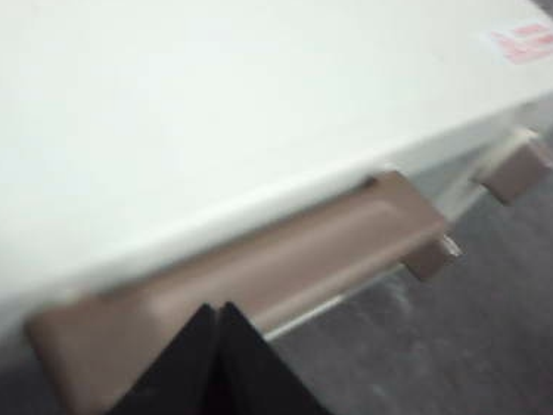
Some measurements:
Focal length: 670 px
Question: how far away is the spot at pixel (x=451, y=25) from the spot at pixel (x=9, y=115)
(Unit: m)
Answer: ~0.189 meters.

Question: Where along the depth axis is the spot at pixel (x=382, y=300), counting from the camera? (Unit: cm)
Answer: ~46.3 centimeters.

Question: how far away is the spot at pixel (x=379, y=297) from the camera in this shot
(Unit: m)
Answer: ~0.464 meters.

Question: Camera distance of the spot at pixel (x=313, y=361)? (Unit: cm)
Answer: ~41.2 centimeters.

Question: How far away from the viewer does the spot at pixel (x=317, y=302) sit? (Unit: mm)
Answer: ~189 millimeters.

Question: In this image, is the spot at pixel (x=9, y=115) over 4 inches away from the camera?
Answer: Yes.

